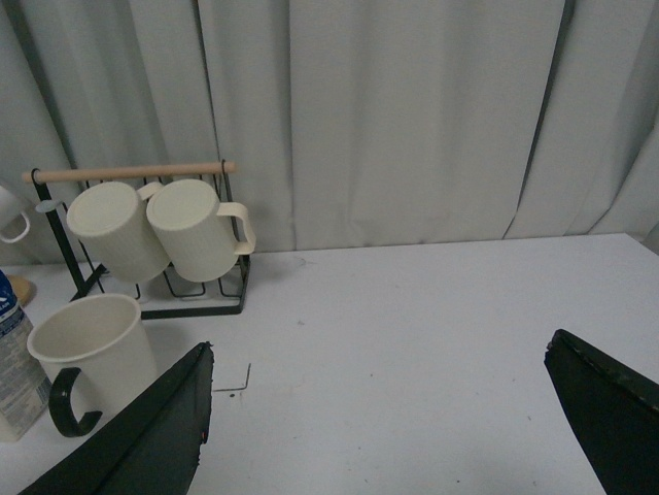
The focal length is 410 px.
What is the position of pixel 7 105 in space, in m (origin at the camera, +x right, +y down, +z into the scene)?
(-0.376, -0.171, 0.474)

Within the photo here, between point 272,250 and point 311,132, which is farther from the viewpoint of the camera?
point 272,250

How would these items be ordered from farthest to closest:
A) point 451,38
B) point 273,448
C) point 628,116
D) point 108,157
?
point 628,116 > point 108,157 > point 451,38 > point 273,448

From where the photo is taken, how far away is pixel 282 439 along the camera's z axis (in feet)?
1.200

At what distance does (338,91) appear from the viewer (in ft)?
1.612

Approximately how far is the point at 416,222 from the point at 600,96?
282mm

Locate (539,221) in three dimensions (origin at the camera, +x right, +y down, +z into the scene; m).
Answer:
(0.327, -0.049, 0.637)

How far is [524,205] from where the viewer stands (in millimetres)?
611

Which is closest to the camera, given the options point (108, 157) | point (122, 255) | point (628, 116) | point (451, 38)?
point (122, 255)

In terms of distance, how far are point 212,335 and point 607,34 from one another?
1.895ft

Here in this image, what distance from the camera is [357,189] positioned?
57.8 cm

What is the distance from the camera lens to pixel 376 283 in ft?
1.879

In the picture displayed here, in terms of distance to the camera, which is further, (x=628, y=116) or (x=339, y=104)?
(x=628, y=116)

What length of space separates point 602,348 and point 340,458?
0.324 metres

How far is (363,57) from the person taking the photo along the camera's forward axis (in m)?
0.475

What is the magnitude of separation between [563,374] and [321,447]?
0.309 m

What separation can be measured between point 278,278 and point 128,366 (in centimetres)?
25.1

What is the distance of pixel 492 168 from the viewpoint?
1.864ft

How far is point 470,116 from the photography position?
52.3 cm

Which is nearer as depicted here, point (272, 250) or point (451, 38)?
point (451, 38)

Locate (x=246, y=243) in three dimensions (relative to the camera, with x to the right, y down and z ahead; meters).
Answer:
(-0.099, -0.010, 0.487)

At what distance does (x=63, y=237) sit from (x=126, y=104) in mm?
177

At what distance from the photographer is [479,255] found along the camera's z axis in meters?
0.629
